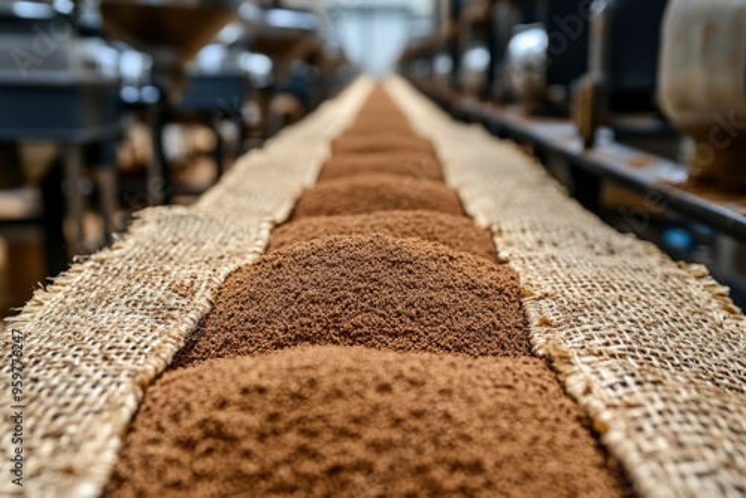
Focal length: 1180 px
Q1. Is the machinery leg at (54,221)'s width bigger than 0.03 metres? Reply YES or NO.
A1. YES.

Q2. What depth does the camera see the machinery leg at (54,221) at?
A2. 3.64 metres or so.

